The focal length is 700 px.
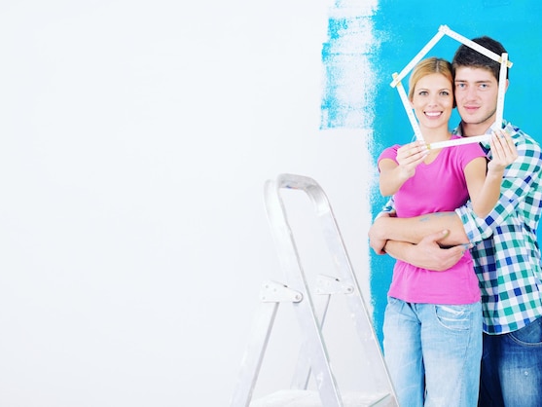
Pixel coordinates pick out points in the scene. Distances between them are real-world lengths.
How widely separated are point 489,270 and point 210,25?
4.72ft

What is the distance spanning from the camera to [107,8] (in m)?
2.72

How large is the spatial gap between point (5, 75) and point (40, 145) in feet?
1.04

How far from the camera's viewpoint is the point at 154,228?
2625 millimetres

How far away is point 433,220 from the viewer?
1.65 metres

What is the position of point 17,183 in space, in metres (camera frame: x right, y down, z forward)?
(-0.98, -0.08, 2.73)

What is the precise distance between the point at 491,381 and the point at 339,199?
0.88 meters

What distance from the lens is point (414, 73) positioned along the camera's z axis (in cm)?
177

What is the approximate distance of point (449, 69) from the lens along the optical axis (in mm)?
1778

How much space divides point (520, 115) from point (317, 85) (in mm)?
703

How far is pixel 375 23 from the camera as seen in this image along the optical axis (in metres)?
2.48

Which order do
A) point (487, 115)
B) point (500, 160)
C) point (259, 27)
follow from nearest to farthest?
point (500, 160), point (487, 115), point (259, 27)

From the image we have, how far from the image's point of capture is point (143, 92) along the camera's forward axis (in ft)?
8.77

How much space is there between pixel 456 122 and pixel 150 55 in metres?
1.17

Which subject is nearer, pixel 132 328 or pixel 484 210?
pixel 484 210

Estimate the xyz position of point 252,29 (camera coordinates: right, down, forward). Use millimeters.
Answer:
(-68, -643, 2605)

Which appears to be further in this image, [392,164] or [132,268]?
[132,268]

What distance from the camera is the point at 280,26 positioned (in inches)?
101

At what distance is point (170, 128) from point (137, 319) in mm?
725

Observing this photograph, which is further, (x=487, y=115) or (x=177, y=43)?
(x=177, y=43)

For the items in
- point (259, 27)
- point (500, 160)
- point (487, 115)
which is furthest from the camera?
point (259, 27)

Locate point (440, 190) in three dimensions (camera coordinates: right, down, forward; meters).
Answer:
(0.41, -0.03, 1.68)

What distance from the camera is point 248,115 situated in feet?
8.46
